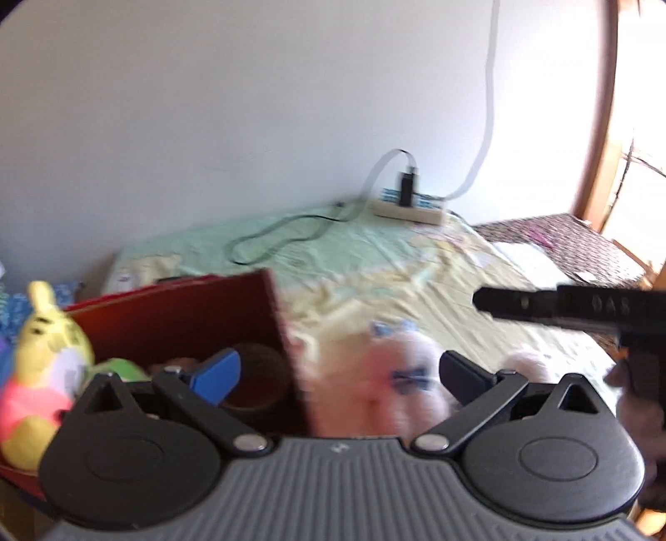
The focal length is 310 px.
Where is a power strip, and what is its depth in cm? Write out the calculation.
Position in the image: (428, 209)
Edges: (372, 200), (445, 212)
Size in the image = √((445 - 372)² + (212 - 200)²) = 74 px
Actual size ≈ 16.2 cm
Distance = focal length × actual size / size in the image = 310 × 16.2 / 74 = 67.9 cm
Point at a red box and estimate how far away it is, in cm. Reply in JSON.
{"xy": [195, 318], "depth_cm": 29.4}
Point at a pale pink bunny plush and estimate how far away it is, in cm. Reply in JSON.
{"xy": [403, 391], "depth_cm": 28.2}
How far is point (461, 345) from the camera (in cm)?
37.8
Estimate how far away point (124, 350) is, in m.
0.278
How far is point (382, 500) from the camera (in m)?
0.043
